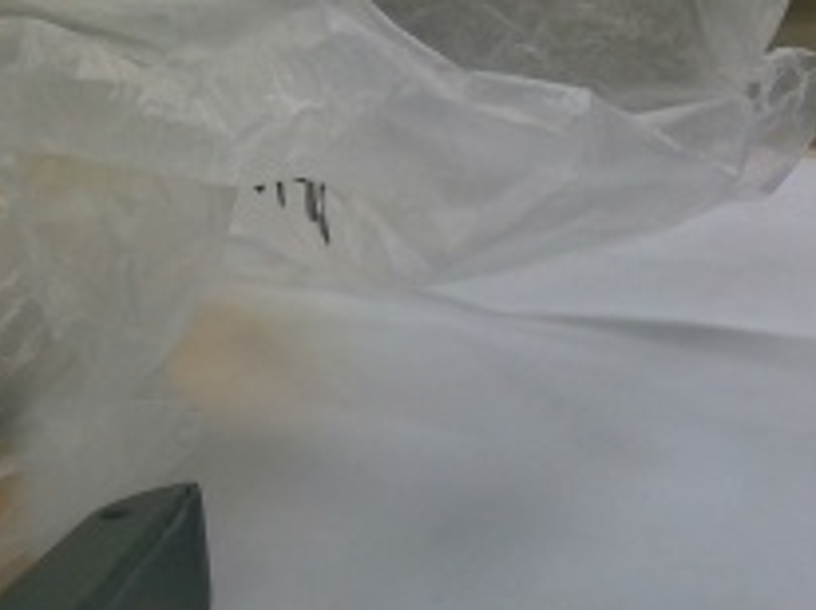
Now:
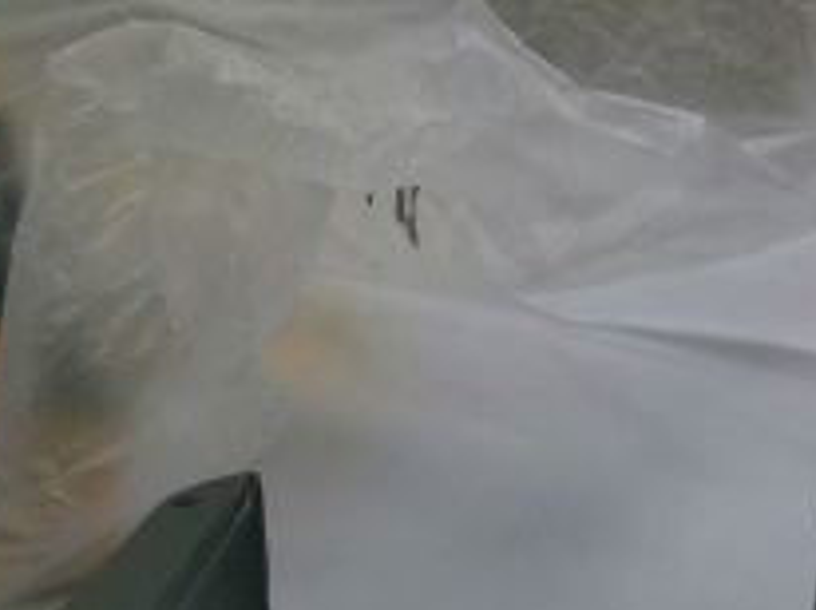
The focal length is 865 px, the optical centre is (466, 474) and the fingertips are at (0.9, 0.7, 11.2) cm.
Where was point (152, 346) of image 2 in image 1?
[31, 357]
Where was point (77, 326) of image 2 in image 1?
out of view
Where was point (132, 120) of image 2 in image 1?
out of view
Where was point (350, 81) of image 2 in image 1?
[223, 72]
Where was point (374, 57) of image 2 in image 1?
[246, 47]
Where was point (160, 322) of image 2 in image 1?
[39, 332]
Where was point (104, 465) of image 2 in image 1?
out of view
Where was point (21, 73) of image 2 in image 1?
out of view
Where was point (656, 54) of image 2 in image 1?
[547, 30]
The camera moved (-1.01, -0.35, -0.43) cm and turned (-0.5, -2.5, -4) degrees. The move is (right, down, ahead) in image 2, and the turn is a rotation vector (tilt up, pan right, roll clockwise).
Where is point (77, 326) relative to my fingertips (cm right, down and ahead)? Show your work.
In image 1: out of view, so can't triangulate
Depth ≈ 16.0 cm
Right of the camera = (x − centre x) × depth ÷ focal length = (77 − 466) × 16.0 ÷ 865 = -7.2 cm
Down from the camera = (y − centre y) × depth ÷ focal length = (326 − 474) × 16.0 ÷ 865 = -2.7 cm
From the fingertips = (right, down, depth) − fingertips = (-7.2, -2.7, 16.0) − (0.9, 0.7, 11.2) = (-8.1, -3.4, 4.8) cm
If I closed now, would that point be between the fingertips? no
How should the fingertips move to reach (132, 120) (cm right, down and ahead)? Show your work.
In image 1: out of view, so can't triangulate
Depth ≈ 14.6 cm
Right of the camera = (x − centre x) × depth ÷ focal length = (132 − 466) × 14.6 ÷ 865 = -5.6 cm
Down from the camera = (y − centre y) × depth ÷ focal length = (120 − 474) × 14.6 ÷ 865 = -6.0 cm
From the fingertips = (right, down, depth) − fingertips = (-5.6, -6.0, 14.6) − (0.9, 0.7, 11.2) = (-6.5, -6.7, 3.4) cm
If I closed now, would that point be between the fingertips? no
